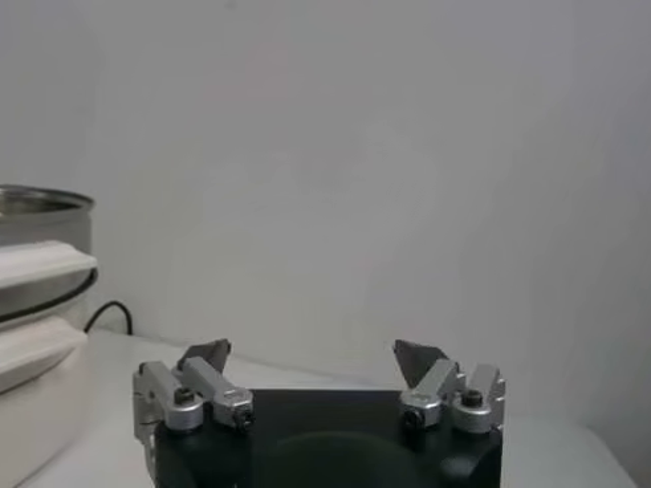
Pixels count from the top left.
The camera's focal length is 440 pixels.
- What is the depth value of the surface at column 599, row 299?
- 505 mm
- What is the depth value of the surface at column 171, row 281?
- 608 mm
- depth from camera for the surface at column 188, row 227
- 590 mm
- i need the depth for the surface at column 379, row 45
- 508 mm
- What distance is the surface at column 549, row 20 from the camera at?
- 472 mm
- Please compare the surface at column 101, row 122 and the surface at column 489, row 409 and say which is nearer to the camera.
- the surface at column 489, row 409
